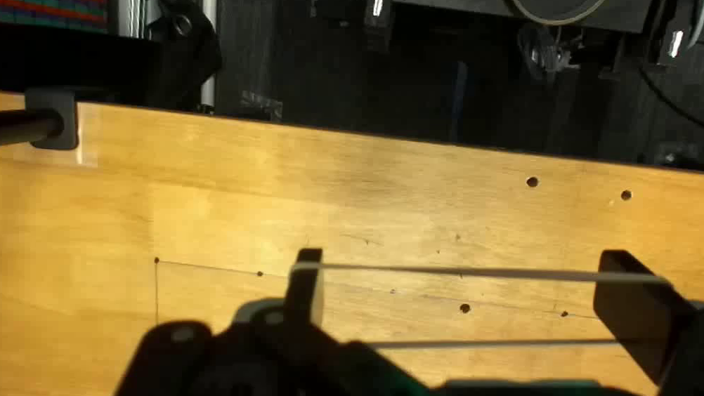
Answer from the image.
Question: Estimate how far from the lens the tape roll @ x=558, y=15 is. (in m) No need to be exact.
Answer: ~0.42 m

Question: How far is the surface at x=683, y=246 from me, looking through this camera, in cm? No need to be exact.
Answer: ~44 cm

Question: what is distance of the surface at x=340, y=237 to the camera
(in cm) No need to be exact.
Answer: ~48 cm

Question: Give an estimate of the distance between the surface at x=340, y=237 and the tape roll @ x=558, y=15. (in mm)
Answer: ~266 mm

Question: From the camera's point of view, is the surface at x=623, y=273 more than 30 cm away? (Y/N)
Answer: N

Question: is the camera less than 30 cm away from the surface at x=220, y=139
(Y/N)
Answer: N

